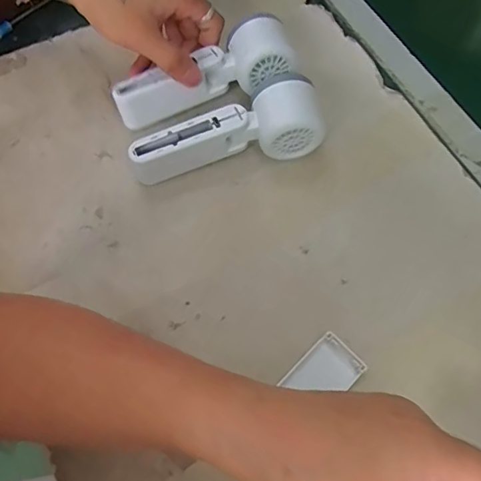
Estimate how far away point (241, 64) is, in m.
0.415
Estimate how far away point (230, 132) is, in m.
0.395
